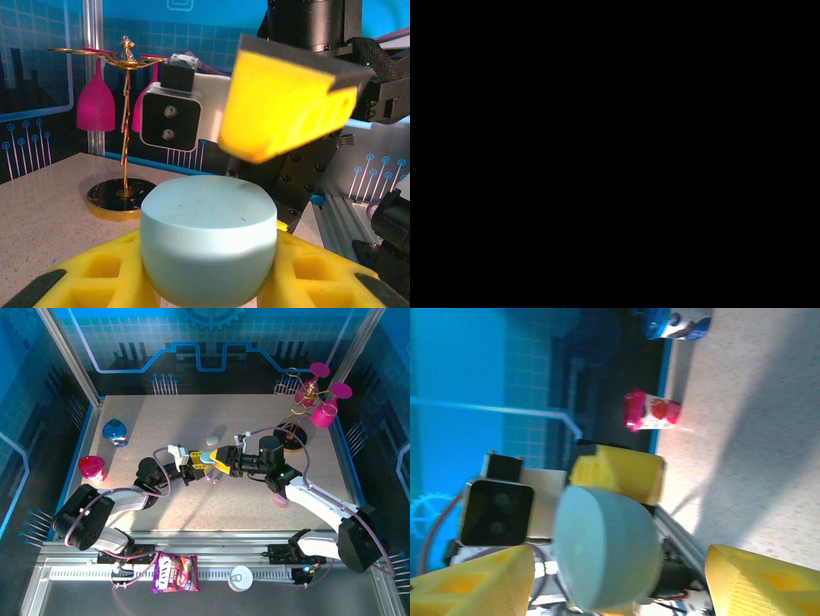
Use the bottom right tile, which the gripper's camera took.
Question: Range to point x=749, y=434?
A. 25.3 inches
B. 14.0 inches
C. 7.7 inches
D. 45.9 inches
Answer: B.

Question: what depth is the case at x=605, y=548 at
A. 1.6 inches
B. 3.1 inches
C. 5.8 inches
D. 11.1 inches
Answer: B.

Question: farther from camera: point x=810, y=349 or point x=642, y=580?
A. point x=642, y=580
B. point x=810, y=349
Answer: B.

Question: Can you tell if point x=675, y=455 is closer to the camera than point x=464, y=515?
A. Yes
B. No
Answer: B.

